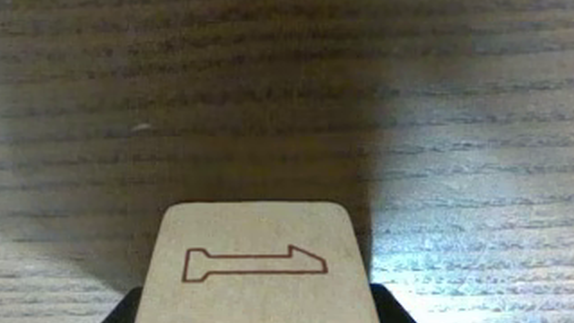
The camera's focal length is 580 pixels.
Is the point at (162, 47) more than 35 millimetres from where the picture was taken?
yes

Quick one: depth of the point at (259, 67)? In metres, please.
0.085 metres

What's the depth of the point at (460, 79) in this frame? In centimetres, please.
8.8 centimetres

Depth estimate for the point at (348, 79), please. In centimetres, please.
8.7 centimetres

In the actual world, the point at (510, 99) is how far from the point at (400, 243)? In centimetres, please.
2.9 centimetres

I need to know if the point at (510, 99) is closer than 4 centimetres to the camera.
no

